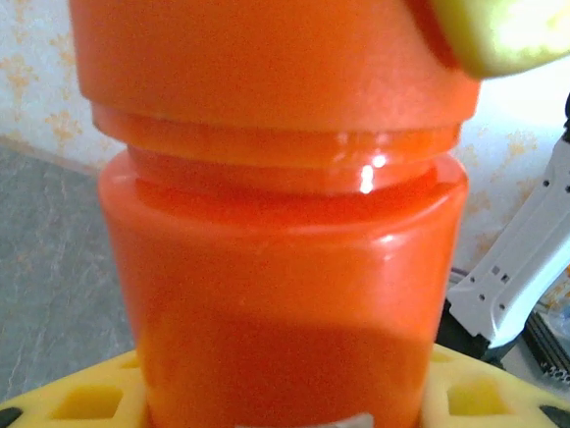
point (530, 147) distance to camera - 64.1 cm
distance camera to point (558, 136) - 63.1 cm
sensor-to-point (249, 418) distance - 5.4 cm
measured distance point (61, 188) to point (182, 262) - 58.6 cm
point (61, 188) depth (from camera) - 54.5 cm
distance point (249, 418) to point (530, 147) - 73.2 cm
depth at point (182, 262) - 4.7 cm
point (558, 136) distance from point (466, 403) - 71.8 cm
